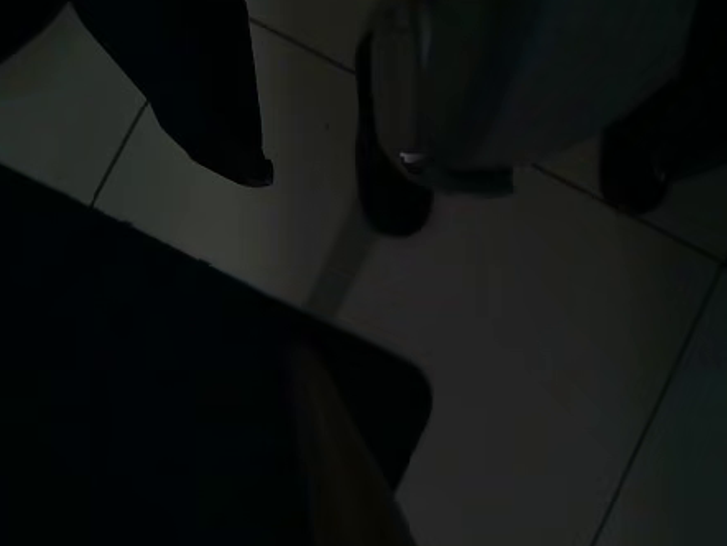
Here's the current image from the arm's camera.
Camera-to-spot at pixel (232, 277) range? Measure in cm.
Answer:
65.3 cm.
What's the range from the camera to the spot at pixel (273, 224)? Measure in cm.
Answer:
65.2 cm.
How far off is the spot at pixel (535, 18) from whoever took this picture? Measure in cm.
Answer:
11.3 cm.
